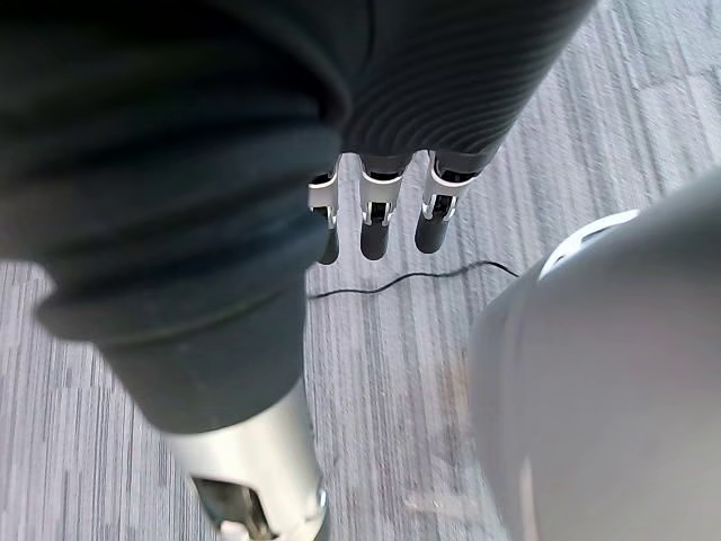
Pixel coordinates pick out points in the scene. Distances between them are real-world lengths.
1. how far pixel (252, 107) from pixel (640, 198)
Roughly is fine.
The straight-line distance between pixel (252, 107) and pixel (640, 198) is 24 inches.
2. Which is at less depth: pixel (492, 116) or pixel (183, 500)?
In the depth comparison of pixel (492, 116) and pixel (183, 500), the closer one is pixel (492, 116).
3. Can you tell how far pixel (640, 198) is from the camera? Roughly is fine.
Along the camera's viewing axis, pixel (640, 198) is 19 inches out.
